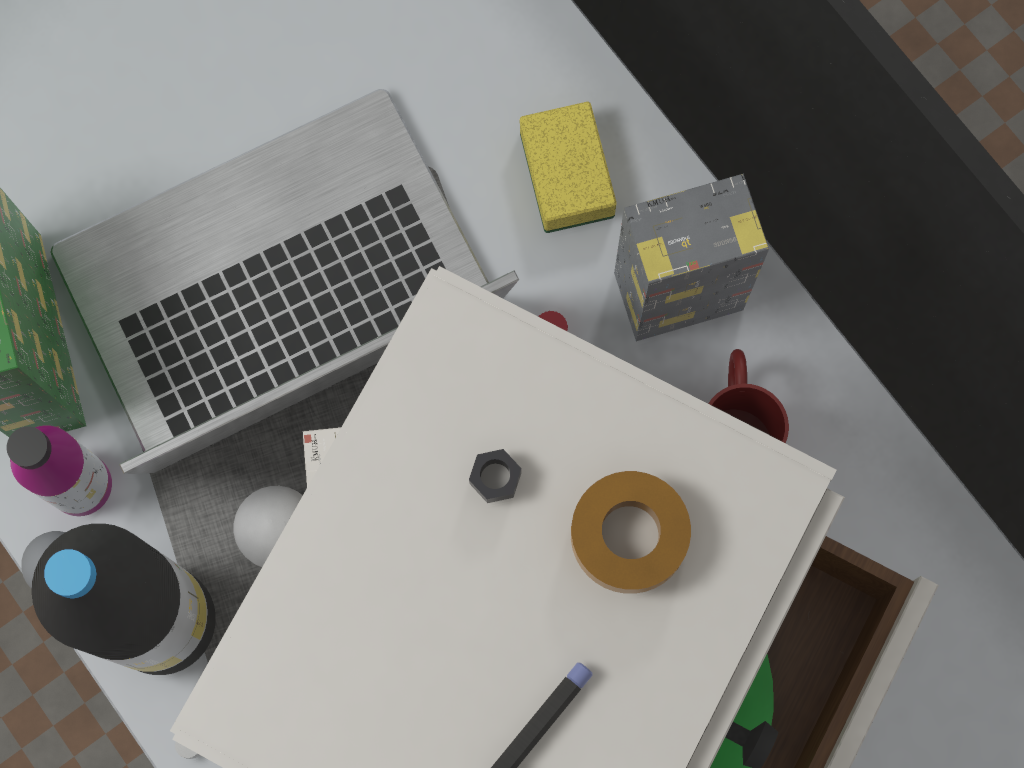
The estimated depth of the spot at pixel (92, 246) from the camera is 1.56 metres.
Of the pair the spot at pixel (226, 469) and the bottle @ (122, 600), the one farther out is the spot at pixel (226, 469).
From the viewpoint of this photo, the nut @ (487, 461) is 1.02 metres away.
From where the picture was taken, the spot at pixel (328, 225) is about 1.56 metres away.
